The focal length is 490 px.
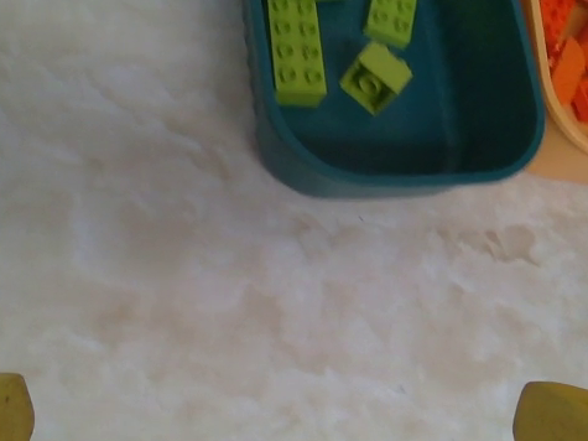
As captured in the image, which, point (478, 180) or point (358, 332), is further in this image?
point (358, 332)

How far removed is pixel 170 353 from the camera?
25.0cm

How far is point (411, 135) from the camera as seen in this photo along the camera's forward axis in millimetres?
327

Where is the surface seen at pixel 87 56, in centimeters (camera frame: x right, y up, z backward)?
(-12.1, 9.6, -27.8)

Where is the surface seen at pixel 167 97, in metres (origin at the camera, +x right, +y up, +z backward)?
(-0.075, 0.073, -0.286)

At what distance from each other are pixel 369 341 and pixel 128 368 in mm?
135

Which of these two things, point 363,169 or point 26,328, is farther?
point 363,169

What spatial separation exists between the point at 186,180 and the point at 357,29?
0.529ft

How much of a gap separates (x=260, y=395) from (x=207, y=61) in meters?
0.200

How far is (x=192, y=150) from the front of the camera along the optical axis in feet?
0.926

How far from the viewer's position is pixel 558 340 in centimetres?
32.4

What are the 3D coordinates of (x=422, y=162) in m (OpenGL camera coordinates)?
(0.084, 0.038, -0.324)

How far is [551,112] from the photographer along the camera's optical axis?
11.27 inches

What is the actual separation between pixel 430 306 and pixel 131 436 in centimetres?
18.5

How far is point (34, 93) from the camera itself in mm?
263

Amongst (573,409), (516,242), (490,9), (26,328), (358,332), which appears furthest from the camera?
(516,242)

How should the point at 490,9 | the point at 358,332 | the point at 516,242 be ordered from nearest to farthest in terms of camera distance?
the point at 358,332, the point at 490,9, the point at 516,242

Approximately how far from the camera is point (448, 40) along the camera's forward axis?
342mm

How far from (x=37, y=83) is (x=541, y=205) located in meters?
0.335

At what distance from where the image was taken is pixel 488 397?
29.9cm

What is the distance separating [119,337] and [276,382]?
0.284 feet

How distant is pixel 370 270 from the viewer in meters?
0.297

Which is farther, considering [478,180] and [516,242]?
[516,242]
